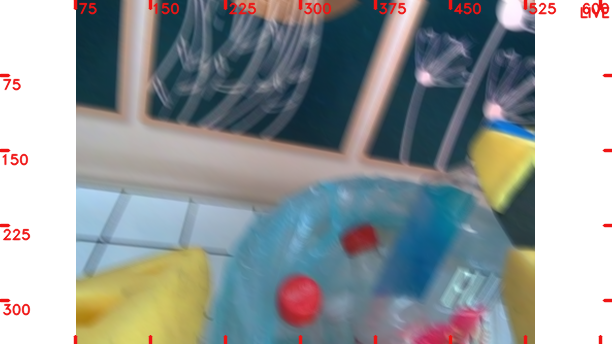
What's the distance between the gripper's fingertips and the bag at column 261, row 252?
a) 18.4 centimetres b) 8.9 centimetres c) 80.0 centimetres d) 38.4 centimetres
a
